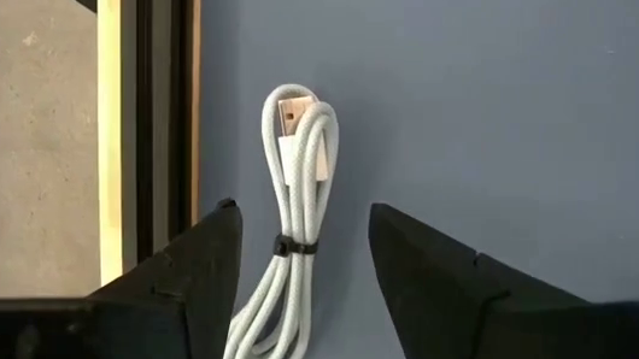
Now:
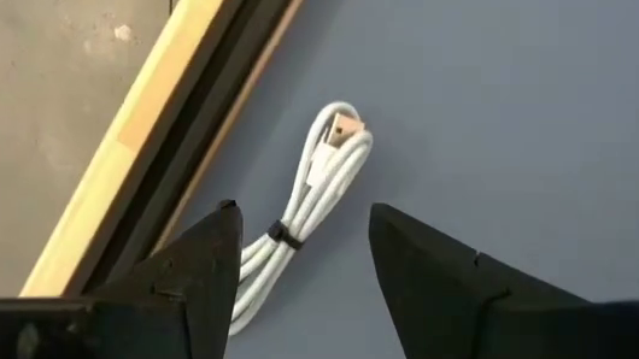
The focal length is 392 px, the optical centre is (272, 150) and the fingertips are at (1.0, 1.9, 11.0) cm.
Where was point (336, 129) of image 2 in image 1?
[287, 116]
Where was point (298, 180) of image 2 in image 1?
[276, 182]
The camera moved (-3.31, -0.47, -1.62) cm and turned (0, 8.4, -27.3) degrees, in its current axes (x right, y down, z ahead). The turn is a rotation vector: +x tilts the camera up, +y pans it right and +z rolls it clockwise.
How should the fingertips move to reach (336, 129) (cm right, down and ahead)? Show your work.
Match in image 1: (287, 116)
Lens distortion: small
Without the rotation = (287, 116) rotated by (0, -8.4, 27.3) degrees = (246, 113)
Shift in x = 246 − 336 = -90 px
Pixels from centre = 246 − 272 = -26 px
Depth = (focal length × move right − pixels from centre × move ahead) ÷ shift = (392 × (-3.31) − (-26) × (-1.62)) ÷ (-90) = (-1297.52 − 42.12) ÷ (-90) = -1339.64 ÷ (-90) = 14.9 cm
Right of the camera = (x − centre x) × depth ÷ focal length = (336 − 272) × 14.9 ÷ 392 = 2.4 cm
Down from the camera = (y − centre y) × depth ÷ focal length = (129 − 150) × 14.9 ÷ 392 = -0.8 cm
Offset = (right, down, depth) − fingertips = (2.4, -0.8, 14.9) − (1.0, 1.9, 11.0) = (1.4, -2.7, 3.9) cm
Would the fingertips close on that exact spot? no
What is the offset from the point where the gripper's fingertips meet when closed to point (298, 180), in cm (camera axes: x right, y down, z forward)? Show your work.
Match in image 1: (276, 182)
Lens distortion: small
Without the rotation = (276, 182) rotated by (0, -8.4, 27.3) degrees = (205, 167)
Shift in x = 205 − 298 = -93 px
Pixels from centre = 205 − 272 = -67 px
Depth = (focal length × move right − pixels from centre × move ahead) ÷ shift = (392 × (-3.31) − (-67) × (-1.62)) ÷ (-93) = (-1297.52 − 108.54) ÷ (-93) = -1406.06 ÷ (-93) = 15.1 cm
Right of the camera = (x − centre x) × depth ÷ focal length = (298 − 272) × 15.1 ÷ 392 = 1.0 cm
Down from the camera = (y − centre y) × depth ÷ focal length = (180 − 150) × 15.1 ÷ 392 = 1.2 cm
Offset = (right, down, depth) − fingertips = (1.0, 1.2, 15.1) − (1.0, 1.9, 11.0) = (0.0, -0.7, 4.1) cm
Would the fingertips close on that exact spot? no
